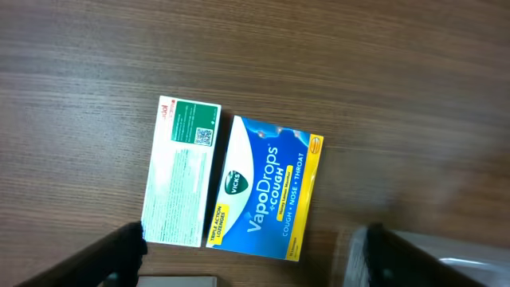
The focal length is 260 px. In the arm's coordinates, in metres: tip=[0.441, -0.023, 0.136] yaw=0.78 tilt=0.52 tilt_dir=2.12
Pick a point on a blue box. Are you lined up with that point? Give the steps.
Blue box: pixel (267, 191)
Going straight down, the gripper lands at: (235, 192)
Error right in the image ≈ 0.027 m
Error up in the image ≈ 0.000 m
Image right, in the arm's axes = (cos(yaw), sin(yaw)) = (cos(0.78), sin(0.78)) = (0.711, 0.703)
Image up, in the arm's axes = (-sin(yaw), cos(yaw)) = (-0.703, 0.711)
Move = error right × image right + error up × image up = 0.027 × (0.711, 0.703) + 0.000 × (-0.703, 0.711) = (0.019, 0.019) m
Goal = tip + move = (0.441, -0.023) + (0.019, 0.019) = (0.460, -0.004) m
Distance to move = √(0.019² + 0.019²) = 0.027 m
Lined up (within 0.02 m)? 0.027 ≥ 0.02, so no
